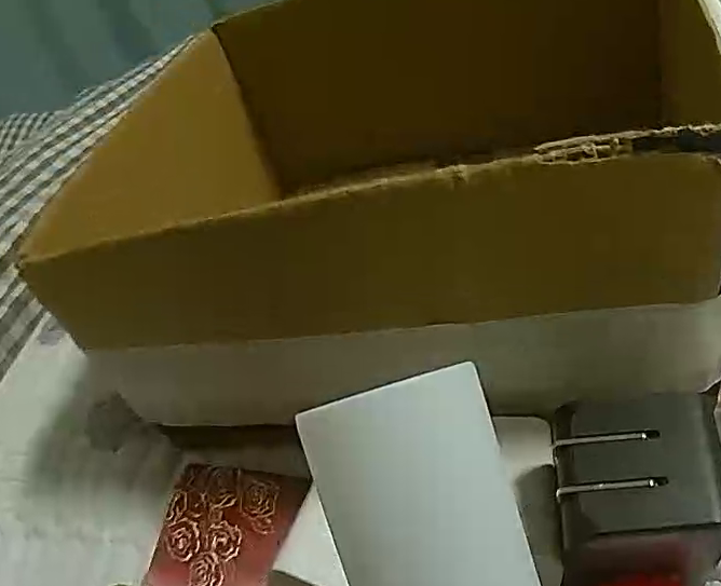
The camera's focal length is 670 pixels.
Point to an empty cardboard box, then give the depth in millimeters.
382,270, 171 mm
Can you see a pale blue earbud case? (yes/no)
No
Estimate the real-world distance between the spot at pixel 147,416 and the spot at pixel 214,504. In millimeters, please.
46 mm
